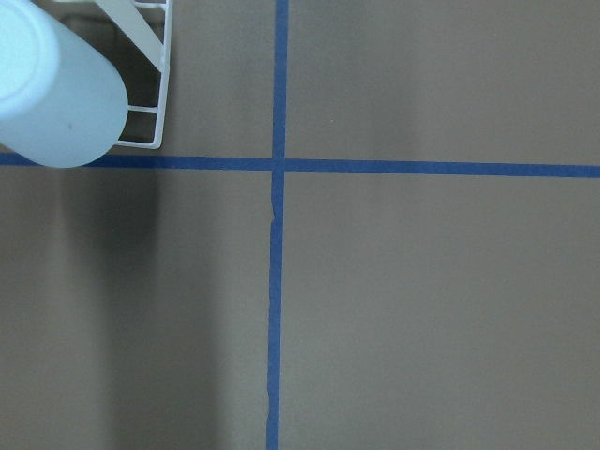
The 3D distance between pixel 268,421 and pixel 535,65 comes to 14 inches.
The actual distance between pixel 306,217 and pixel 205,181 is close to 3 inches.
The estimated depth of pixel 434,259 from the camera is 14 inches.
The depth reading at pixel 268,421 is 14 inches.
